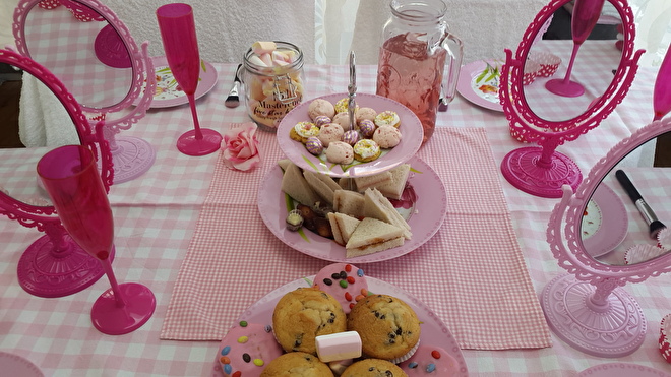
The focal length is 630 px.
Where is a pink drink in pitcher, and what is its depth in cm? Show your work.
Pixel: (412, 77)
Opposite edges: (395, 36), (432, 133)
Apparent size = sqrt((432 - 395)^2 + (133 - 36)^2) = 104 px
Actual size: about 15.7 cm
Distance = focal length * actual size / apparent size = 630 * 15.7 / 104 = 95.1 cm
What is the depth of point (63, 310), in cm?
74.6
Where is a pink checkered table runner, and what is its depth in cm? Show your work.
Pixel: (423, 271)
Opposite edges: (185, 259), (521, 253)
Apparent size = sqrt((521 - 185)^2 + (259 - 253)^2) = 336 px
Actual size: about 43.2 cm
Distance = focal length * actual size / apparent size = 630 * 43.2 / 336 = 81.0 cm
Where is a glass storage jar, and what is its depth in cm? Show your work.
Pixel: (272, 83)
Opposite edges: (262, 129), (281, 41)
Apparent size = sqrt((281 - 262)^2 + (129 - 41)^2) = 90 px
Actual size: about 14.5 cm
Distance = focal length * actual size / apparent size = 630 * 14.5 / 90 = 101.5 cm
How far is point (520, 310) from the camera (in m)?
0.752
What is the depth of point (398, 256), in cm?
78.4
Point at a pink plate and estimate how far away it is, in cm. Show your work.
Pixel: (333, 251)
Opposite edges: (266, 223), (445, 210)
Apparent size = sqrt((445 - 266)^2 + (223 - 210)^2) = 179 px
Actual size: about 24.4 cm
Distance = focal length * actual size / apparent size = 630 * 24.4 / 179 = 85.9 cm
